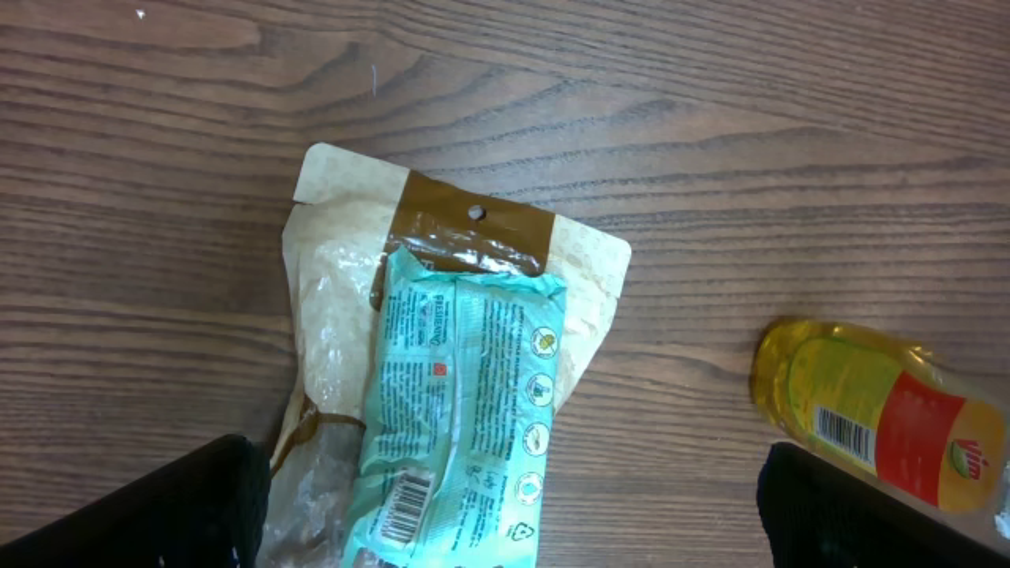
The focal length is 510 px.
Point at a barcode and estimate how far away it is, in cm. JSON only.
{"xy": [849, 436], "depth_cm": 22.3}
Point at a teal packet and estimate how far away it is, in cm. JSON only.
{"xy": [444, 511], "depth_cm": 19.7}
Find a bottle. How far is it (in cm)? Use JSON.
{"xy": [849, 388], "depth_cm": 22.4}
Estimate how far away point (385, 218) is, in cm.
21.4
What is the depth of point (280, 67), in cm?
21.3
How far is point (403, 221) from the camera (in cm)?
21.5
